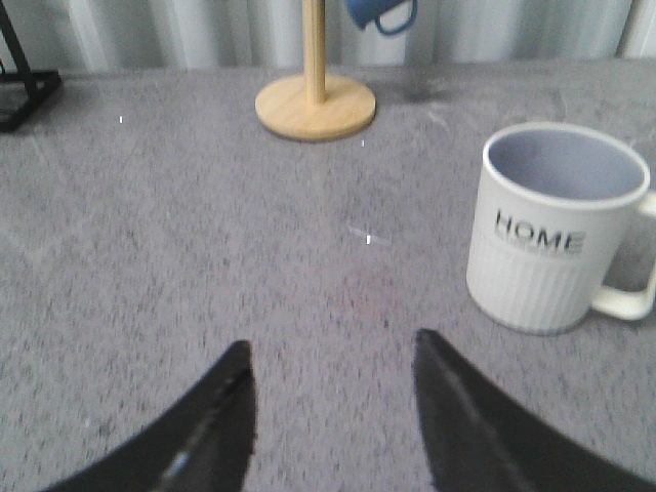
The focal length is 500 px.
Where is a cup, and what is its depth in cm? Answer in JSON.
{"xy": [552, 231], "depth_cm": 25.7}
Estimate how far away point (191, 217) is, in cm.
40.8
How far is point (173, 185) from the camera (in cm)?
44.6
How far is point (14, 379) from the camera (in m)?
0.293
